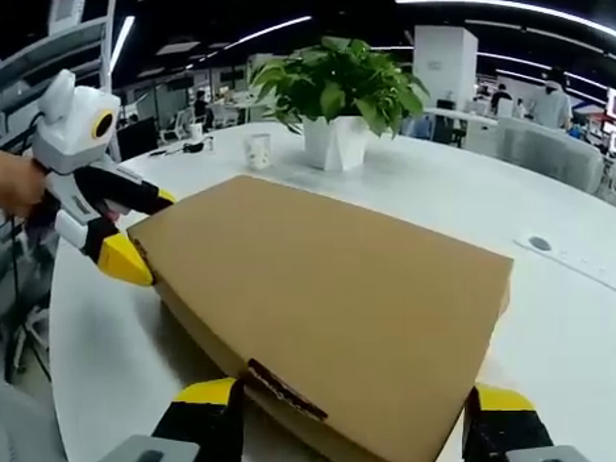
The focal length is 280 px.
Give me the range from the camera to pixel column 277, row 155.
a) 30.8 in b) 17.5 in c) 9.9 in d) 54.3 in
a
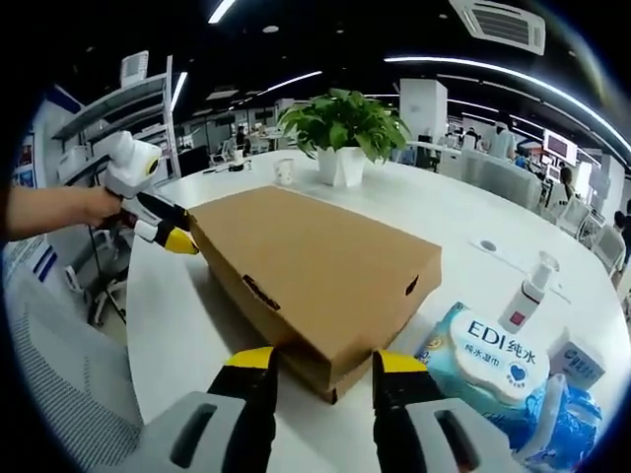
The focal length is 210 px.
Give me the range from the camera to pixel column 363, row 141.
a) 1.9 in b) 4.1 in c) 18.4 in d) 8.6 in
c
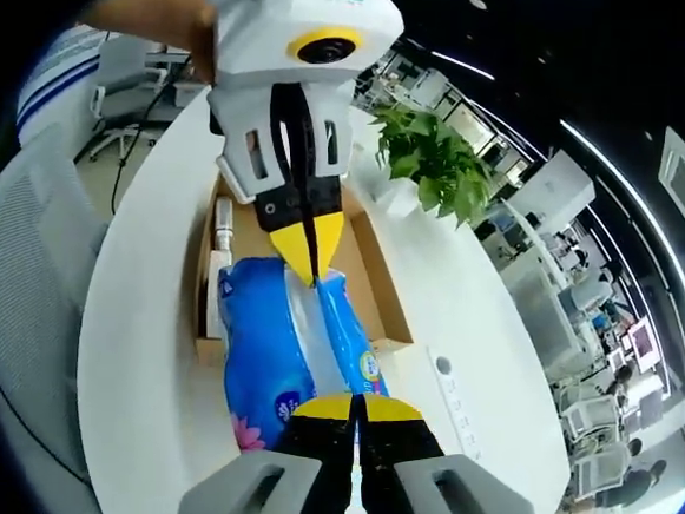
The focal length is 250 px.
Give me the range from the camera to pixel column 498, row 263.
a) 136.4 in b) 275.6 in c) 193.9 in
a
